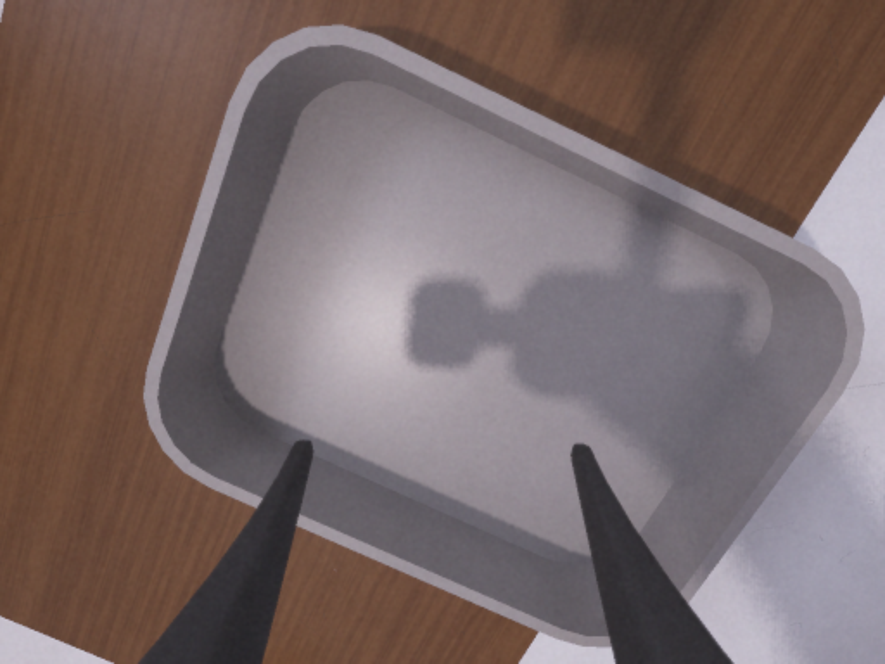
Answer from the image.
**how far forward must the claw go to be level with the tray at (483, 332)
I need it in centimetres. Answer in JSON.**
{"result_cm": 9}

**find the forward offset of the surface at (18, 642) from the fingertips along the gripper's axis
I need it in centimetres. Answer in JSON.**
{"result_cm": 4}

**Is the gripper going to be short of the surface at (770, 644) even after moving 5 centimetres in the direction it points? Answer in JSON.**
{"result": false}

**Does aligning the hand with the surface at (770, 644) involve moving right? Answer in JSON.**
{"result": true}

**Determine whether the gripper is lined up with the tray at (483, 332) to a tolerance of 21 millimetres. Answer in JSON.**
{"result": false}

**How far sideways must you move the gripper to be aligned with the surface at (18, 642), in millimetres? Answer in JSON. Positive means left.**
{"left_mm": 252}

